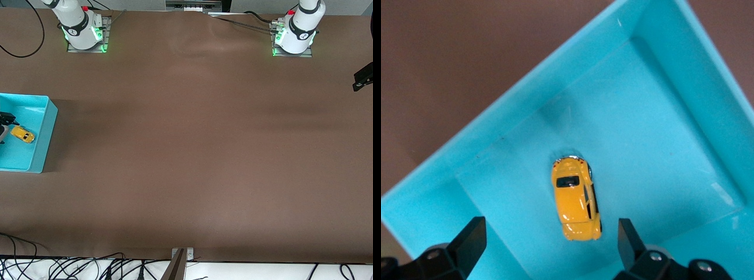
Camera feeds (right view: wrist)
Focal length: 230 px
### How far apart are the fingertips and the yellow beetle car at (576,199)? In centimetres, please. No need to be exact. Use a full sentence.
Right now, the yellow beetle car at (576,199) is 8 centimetres from the gripper tips.

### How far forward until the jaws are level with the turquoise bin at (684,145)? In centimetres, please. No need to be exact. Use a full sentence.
The along-axis distance from the fingertips to the turquoise bin at (684,145) works out to 8 centimetres.

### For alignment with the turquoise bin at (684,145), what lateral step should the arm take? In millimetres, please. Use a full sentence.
The side offset from the fingertips to the turquoise bin at (684,145) works out to 136 millimetres right.

